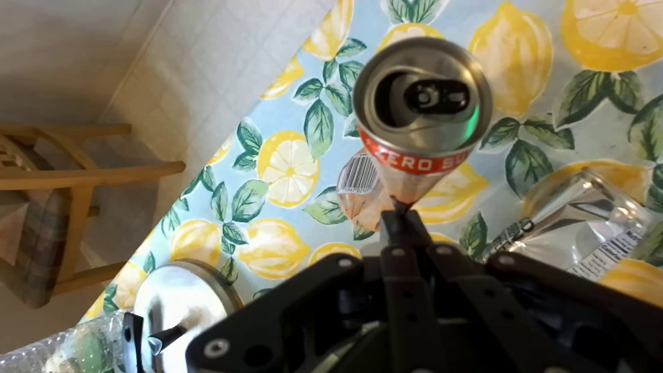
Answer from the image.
1. What depth does the camera see the squashed orange-pink can seen at (x=419, y=161) at? Round it.
The squashed orange-pink can seen at (x=419, y=161) is at a depth of 13 centimeters.
2. Depth reading at the spot at (x=507, y=329)? Round it.
Relative to the camera, the spot at (x=507, y=329) sits at a depth of 8 centimeters.
3. Can you tell if the spot at (x=277, y=312) is closer to the camera than the spot at (x=99, y=309)? (yes/no)
Yes
4. From the camera's point of view, how much farther is the spot at (x=131, y=48) than the spot at (x=560, y=62)? Round it.
The extra depth of the spot at (x=131, y=48) over the spot at (x=560, y=62) is 111 centimeters.
5. How far away from the viewer does the spot at (x=451, y=78) sit? Round it.
The z-distance from the camera to the spot at (x=451, y=78) is 13 centimeters.
